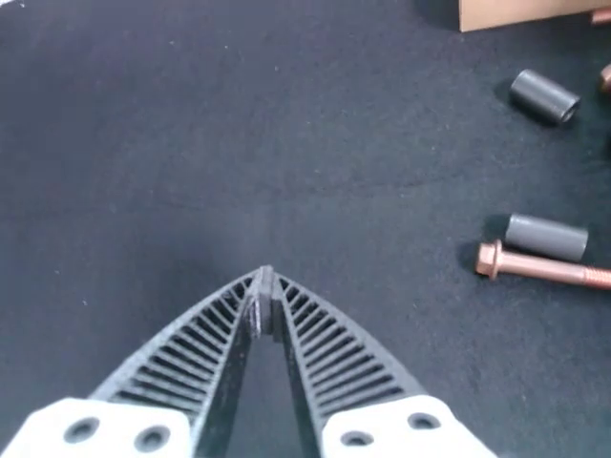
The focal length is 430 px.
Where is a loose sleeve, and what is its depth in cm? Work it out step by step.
Position in the image: (546, 238)
Edge pixels: (541, 255), (550, 220)
Apparent span = sqrt((550 - 541)^2 + (255 - 220)^2) = 36 px
Real span: about 1.8 cm
Depth = focal length * real span / apparent span = 430 * 1.8 / 36 = 21.5 cm
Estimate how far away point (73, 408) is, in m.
0.07
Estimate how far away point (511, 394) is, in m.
0.20
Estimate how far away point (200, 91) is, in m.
0.34
